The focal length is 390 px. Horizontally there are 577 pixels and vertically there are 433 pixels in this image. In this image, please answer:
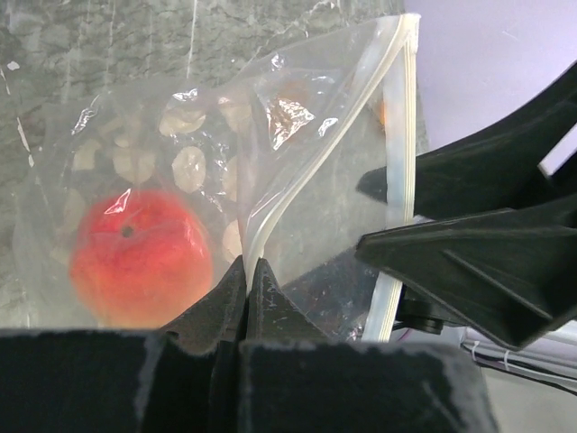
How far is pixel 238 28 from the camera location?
413mm

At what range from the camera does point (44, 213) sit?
0.28 metres

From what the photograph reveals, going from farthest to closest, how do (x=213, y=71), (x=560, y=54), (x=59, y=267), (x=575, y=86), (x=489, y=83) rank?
(x=489, y=83) → (x=560, y=54) → (x=213, y=71) → (x=59, y=267) → (x=575, y=86)

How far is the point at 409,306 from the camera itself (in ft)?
1.44

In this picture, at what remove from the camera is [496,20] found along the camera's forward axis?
58.0 cm

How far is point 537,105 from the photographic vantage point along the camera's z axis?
0.19m

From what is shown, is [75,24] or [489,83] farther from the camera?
[489,83]

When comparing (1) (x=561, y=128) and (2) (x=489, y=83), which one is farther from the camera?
(2) (x=489, y=83)

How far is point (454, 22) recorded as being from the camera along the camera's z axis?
61.9cm

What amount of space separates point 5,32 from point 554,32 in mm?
635

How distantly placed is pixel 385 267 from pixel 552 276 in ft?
0.21

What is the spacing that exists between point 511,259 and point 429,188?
64 millimetres

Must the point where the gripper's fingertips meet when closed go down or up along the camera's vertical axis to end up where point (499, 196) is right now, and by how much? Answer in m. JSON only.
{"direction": "up", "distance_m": 0.029}

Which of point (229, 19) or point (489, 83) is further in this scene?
point (489, 83)

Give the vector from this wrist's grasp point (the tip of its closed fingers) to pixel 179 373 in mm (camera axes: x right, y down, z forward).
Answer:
(1, -2, -108)

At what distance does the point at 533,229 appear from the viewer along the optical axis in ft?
0.48

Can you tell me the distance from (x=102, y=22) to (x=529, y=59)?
1.845 feet

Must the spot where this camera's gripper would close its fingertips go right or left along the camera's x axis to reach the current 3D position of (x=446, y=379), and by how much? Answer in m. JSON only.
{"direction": "right", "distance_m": 0.026}

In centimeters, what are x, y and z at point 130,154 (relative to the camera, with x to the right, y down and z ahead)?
(-13.4, -5.2, 32.2)

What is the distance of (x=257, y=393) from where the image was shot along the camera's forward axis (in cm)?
3.1

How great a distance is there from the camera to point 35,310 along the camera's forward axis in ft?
0.91

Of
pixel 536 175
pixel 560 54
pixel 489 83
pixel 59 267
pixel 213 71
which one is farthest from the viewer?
pixel 489 83

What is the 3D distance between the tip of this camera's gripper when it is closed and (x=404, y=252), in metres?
0.07

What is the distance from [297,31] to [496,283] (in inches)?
16.09

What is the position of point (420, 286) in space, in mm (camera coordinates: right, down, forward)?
(59, 31, 176)

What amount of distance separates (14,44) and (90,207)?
128mm

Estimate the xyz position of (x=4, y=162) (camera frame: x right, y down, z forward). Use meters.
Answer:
(-0.203, -0.038, 0.266)
